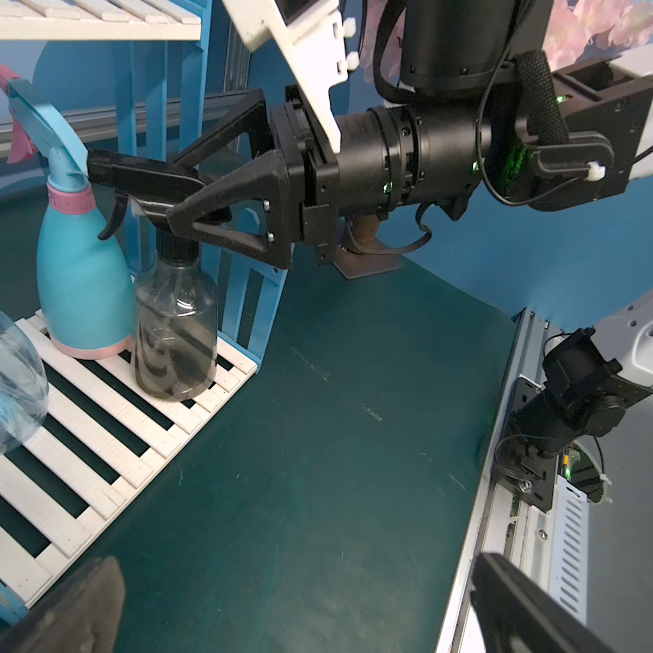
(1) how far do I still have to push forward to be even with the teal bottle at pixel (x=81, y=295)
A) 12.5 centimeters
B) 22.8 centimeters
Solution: B
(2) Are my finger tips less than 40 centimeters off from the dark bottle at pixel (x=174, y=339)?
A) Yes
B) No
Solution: A
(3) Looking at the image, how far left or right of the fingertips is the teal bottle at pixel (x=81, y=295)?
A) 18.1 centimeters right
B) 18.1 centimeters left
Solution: B
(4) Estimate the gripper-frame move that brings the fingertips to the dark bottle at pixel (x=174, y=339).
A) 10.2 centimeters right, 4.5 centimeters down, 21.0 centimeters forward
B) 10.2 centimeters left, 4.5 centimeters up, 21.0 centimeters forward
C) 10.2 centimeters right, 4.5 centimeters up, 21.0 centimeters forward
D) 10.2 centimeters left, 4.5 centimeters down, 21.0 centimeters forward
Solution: D
